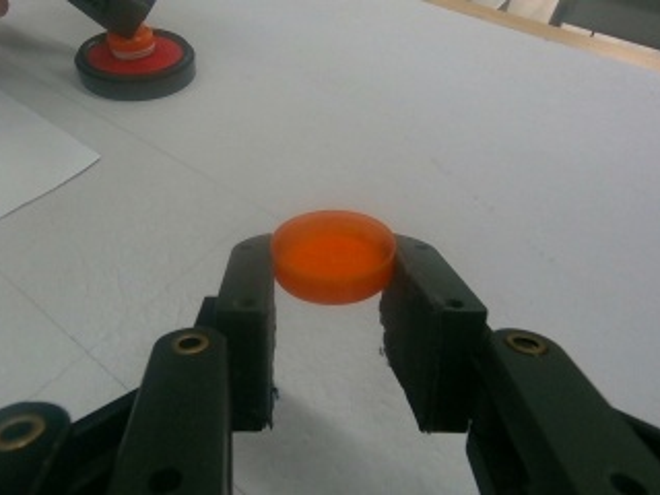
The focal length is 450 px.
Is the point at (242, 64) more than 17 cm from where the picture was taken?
Yep.
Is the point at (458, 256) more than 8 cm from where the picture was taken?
Yep.
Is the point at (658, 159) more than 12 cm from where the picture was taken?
Yep.
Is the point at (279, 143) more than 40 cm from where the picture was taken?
Nope.
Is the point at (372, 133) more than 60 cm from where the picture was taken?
Nope.
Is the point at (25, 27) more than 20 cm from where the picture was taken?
Yep.
